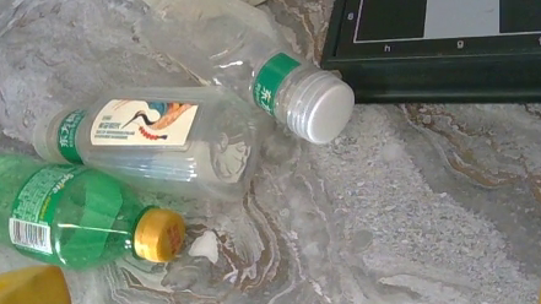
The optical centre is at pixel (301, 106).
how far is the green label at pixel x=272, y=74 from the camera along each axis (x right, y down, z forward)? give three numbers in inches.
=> (-0.6, -0.7, 11.1)
